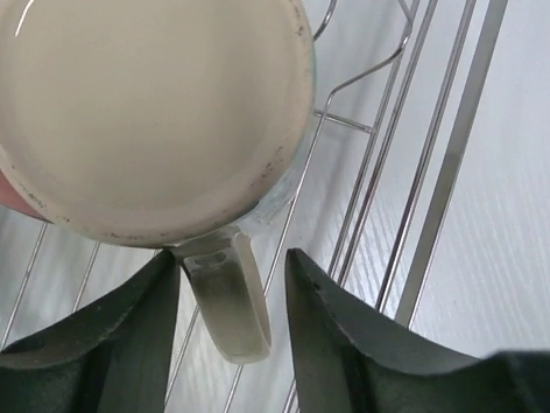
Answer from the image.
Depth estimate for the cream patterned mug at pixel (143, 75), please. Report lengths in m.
0.097 metres

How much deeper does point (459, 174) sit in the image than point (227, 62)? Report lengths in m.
0.167 metres

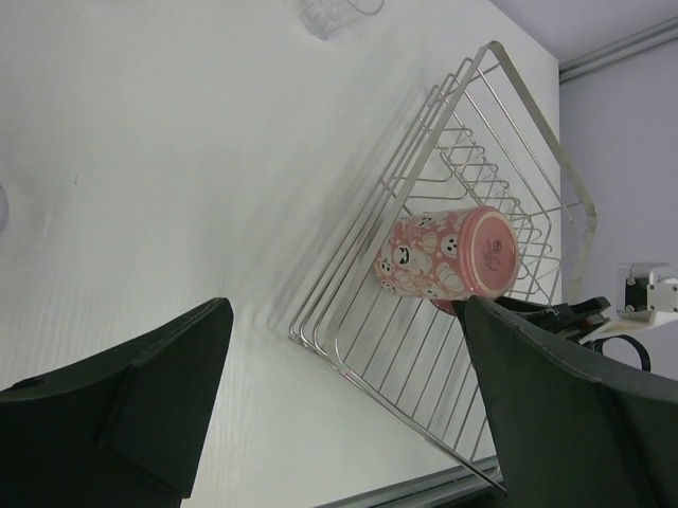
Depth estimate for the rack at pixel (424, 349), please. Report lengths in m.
0.511 metres

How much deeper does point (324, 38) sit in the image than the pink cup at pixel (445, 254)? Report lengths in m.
0.092 metres

